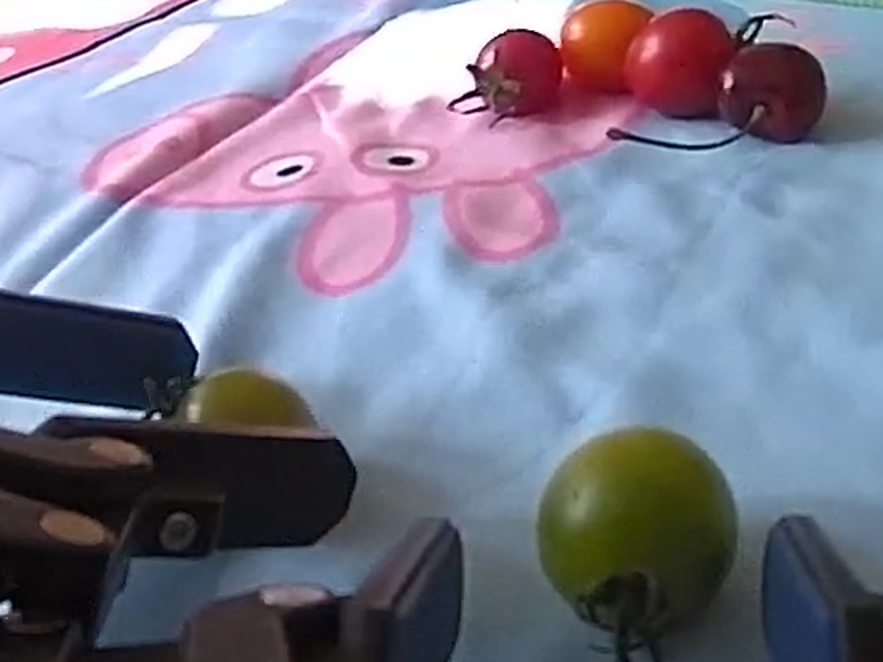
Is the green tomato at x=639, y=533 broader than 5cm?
No
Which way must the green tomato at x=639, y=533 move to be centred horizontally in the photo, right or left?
Left
